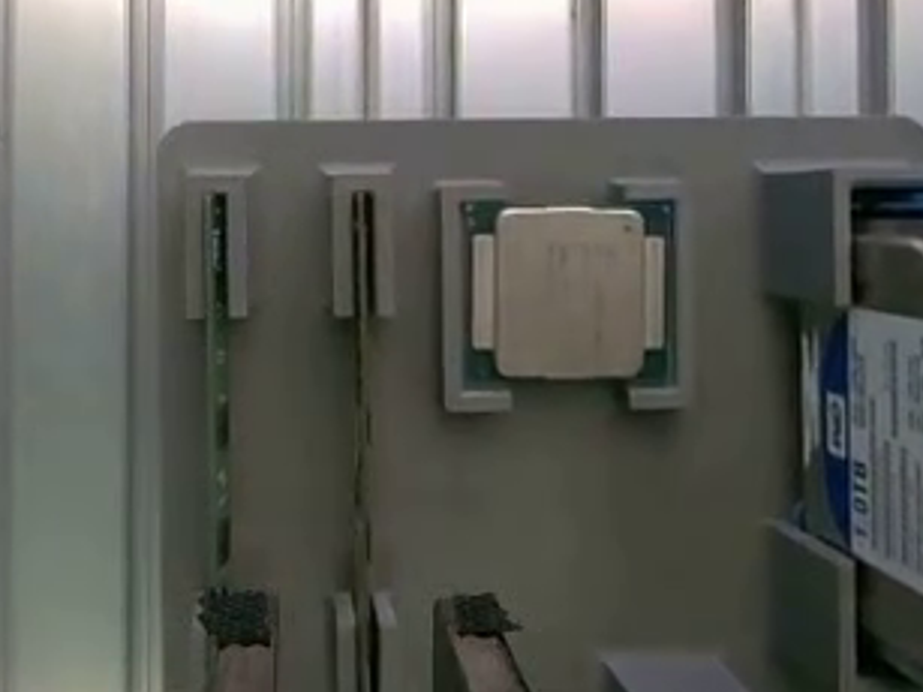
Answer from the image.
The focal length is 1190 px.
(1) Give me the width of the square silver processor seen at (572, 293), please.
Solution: A gripper closing on the square silver processor seen at (572, 293) needs an opening of about 38 millimeters.
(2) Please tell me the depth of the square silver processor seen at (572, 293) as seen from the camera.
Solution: The camera sees the square silver processor seen at (572, 293) at a depth of 299 millimeters.
